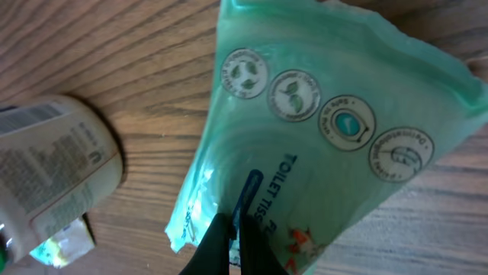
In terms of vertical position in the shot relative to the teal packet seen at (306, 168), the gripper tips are further down.
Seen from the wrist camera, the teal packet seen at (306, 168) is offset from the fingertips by 20 mm right.
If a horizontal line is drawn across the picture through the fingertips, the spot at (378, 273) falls below it.
